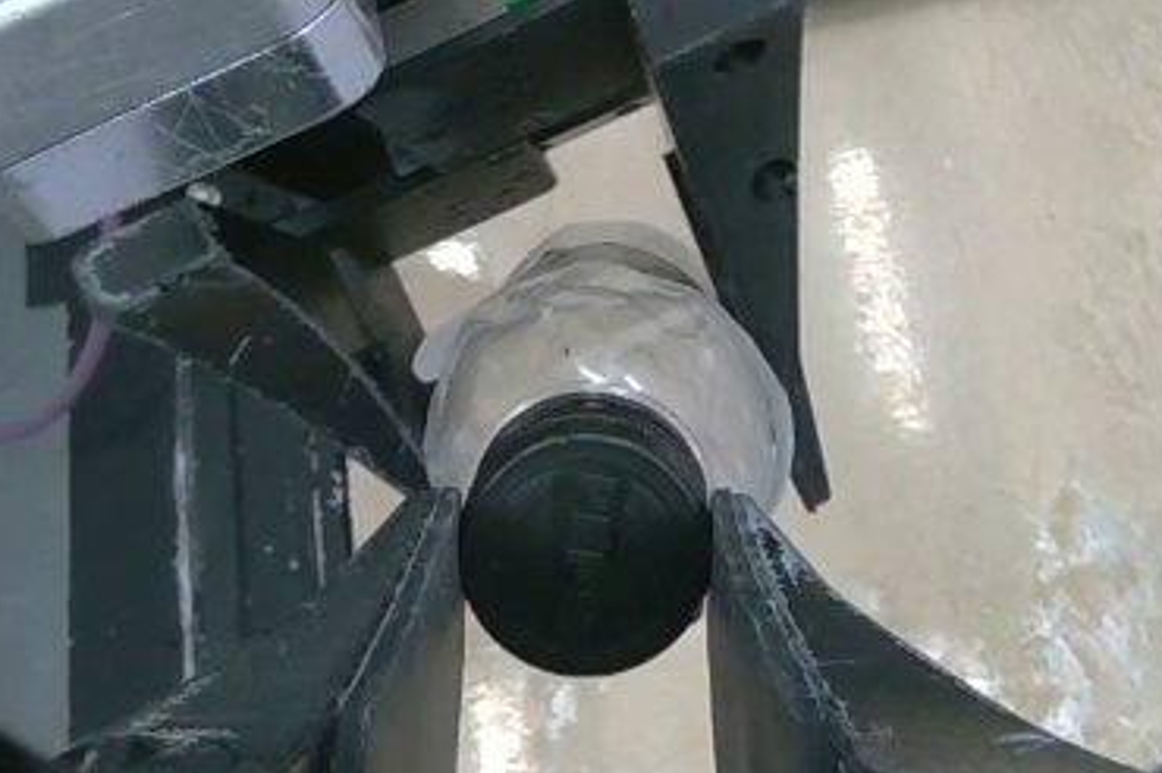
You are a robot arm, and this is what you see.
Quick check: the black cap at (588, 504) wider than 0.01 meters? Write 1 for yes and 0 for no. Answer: 1
